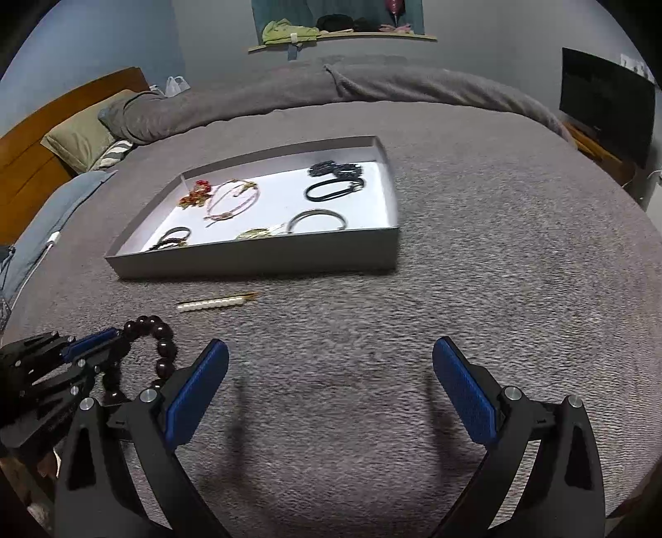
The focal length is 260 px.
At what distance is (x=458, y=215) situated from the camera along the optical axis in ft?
0.670

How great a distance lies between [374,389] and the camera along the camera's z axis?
4.84 inches

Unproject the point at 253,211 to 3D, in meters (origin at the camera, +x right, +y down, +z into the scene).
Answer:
(-0.079, -0.063, 0.256)

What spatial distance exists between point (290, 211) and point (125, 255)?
171mm

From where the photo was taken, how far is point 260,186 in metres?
0.296

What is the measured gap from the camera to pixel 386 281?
164mm

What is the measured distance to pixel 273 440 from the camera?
11.1 centimetres

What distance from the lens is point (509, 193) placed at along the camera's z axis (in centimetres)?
22.2

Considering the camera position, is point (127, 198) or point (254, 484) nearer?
point (254, 484)

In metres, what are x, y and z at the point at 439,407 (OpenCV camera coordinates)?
(0.059, 0.073, 0.112)

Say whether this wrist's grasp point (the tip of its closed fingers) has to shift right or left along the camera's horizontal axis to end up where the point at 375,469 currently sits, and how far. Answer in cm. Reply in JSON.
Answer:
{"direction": "right", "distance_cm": 2.2}

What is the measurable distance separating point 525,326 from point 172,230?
1.170ft

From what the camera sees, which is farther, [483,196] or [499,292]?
[483,196]

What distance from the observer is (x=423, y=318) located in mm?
140

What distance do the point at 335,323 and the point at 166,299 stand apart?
5.68 inches

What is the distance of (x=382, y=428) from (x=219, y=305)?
13.4 cm

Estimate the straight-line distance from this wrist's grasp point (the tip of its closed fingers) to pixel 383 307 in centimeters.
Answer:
4.1

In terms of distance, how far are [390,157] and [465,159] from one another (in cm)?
10.8

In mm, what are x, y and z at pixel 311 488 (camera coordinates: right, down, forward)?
(-8, 110, 93)

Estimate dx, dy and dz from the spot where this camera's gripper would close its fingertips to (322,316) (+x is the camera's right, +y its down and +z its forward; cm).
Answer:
(-0.5, -0.9, 2.3)

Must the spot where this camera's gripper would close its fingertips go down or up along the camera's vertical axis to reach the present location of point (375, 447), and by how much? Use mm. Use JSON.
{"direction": "down", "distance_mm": 53}

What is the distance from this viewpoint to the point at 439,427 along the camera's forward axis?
0.106m

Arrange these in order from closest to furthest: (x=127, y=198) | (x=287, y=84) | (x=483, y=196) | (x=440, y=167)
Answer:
(x=483, y=196)
(x=440, y=167)
(x=127, y=198)
(x=287, y=84)

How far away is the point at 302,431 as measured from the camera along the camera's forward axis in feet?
0.374

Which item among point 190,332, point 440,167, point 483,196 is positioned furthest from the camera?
point 440,167

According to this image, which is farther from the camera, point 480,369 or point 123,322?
point 123,322

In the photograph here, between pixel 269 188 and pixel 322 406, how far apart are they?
0.247m
